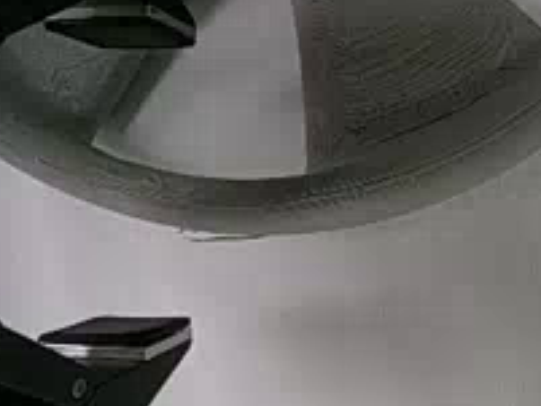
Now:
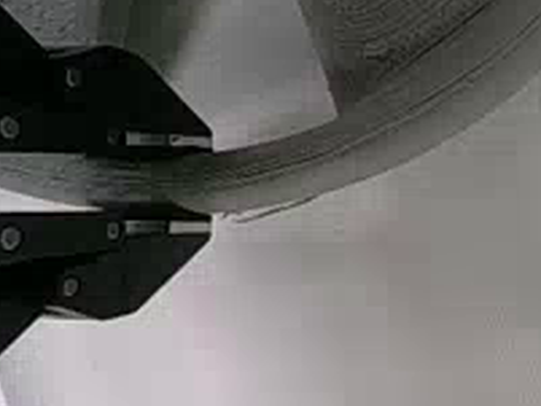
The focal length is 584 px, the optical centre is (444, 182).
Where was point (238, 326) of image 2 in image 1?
[222, 305]
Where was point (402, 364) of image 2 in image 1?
[376, 345]
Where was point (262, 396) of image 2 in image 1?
[242, 372]
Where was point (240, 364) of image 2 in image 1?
[223, 341]
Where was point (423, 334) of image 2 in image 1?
[398, 317]
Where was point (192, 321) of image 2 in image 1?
[180, 299]
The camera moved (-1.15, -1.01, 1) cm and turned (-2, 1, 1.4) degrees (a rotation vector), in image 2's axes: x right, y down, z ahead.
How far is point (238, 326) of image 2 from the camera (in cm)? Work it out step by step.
Match in image 1: (222, 305)
Lens distortion: small
Corrected for the turn = (222, 305) rotated by (2, -1, -1.4) degrees = (215, 290)
Disparity in y = 290 - 326 = -36 px
Pixels from centre = 290 - 182 = 108 px
Depth = (focal length * move down - pixels from centre * move ahead) / disparity = (584 * (-1.01) - 108 * 1) / (-36) = (-589.84 - 108) / (-36) = -697.84 / (-36) = 19.4 cm
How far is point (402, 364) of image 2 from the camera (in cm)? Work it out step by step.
Match in image 1: (376, 345)
Lens distortion: small
Corrected for the turn = (376, 345) rotated by (2, -1, -1.4) degrees = (370, 325)
Disparity in y = 325 - 364 = -39 px
Pixels from centre = 325 - 182 = 143 px
Depth = (focal length * move down - pixels from centre * move ahead) / disparity = (584 * (-1.01) - 143 * 1) / (-39) = (-589.84 - 143) / (-39) = -732.84 / (-39) = 18.8 cm
